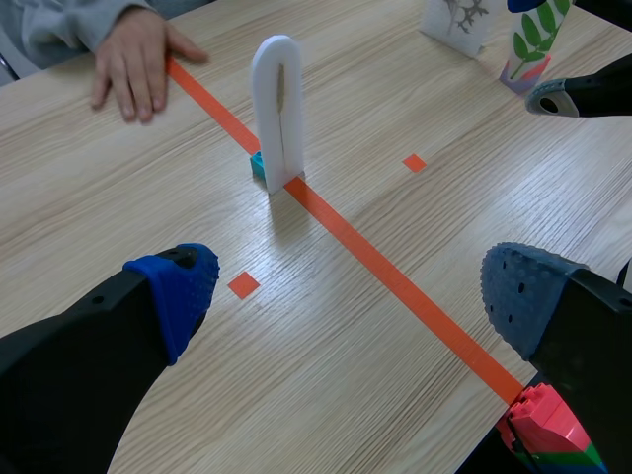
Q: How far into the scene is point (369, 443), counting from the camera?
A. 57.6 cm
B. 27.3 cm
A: B. 27.3 cm
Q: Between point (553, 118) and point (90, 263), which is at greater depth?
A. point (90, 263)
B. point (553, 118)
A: B. point (553, 118)
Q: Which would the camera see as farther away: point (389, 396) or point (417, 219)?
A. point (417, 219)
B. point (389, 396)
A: A. point (417, 219)
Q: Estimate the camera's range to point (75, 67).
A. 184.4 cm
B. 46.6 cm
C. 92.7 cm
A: B. 46.6 cm
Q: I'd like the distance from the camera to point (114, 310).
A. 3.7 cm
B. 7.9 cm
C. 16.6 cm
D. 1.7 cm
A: B. 7.9 cm
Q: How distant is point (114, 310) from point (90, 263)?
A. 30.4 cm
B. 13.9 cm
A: A. 30.4 cm
